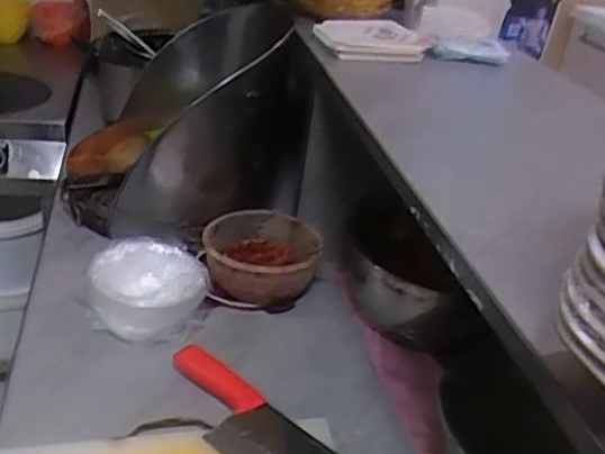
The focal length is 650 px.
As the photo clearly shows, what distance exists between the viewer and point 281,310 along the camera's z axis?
3.029ft

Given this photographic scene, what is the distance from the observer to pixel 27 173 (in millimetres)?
1151

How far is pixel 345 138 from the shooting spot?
85.5 centimetres

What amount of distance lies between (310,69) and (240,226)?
0.30m

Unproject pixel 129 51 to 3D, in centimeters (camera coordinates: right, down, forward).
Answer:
(-29.6, -30.1, 110.7)

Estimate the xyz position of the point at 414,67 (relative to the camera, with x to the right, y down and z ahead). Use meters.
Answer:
(0.141, -0.200, 0.813)

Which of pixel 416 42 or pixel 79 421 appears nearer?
pixel 79 421

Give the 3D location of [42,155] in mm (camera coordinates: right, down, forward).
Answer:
(-466, -128, 1158)

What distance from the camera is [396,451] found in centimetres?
73.4

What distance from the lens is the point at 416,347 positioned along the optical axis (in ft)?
2.85

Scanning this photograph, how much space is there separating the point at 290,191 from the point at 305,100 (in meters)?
0.25

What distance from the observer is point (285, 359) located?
0.86 m

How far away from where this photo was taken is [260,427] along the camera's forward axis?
28.45 inches

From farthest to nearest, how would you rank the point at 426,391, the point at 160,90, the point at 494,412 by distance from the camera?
1. the point at 160,90
2. the point at 426,391
3. the point at 494,412

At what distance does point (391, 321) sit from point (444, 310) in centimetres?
10.4

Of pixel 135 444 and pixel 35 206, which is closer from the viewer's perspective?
pixel 135 444

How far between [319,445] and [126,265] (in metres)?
0.36

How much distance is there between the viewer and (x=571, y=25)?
66.88 inches

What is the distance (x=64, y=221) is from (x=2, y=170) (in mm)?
238

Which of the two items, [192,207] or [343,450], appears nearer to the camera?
[343,450]

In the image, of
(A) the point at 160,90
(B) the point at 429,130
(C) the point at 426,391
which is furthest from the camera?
(A) the point at 160,90

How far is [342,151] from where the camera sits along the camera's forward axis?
2.923 feet

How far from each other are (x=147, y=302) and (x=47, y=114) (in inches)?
24.12
